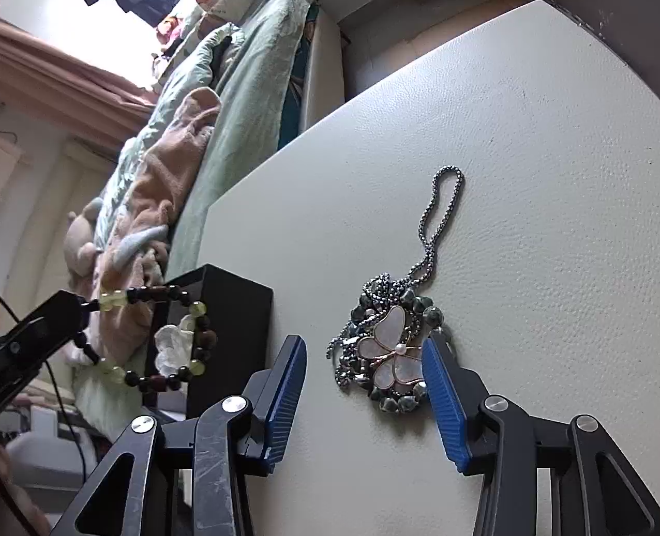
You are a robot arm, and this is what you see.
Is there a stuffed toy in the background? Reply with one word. Yes
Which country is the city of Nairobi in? Kenya
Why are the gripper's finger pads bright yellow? The pads on the gripper's fingers are actually blue, not yellow.
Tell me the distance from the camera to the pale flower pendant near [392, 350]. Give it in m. 0.146 meters
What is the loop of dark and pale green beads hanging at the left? A beaded bracelet
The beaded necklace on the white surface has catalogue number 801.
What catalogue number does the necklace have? 801
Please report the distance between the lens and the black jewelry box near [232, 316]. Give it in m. 0.208 meters
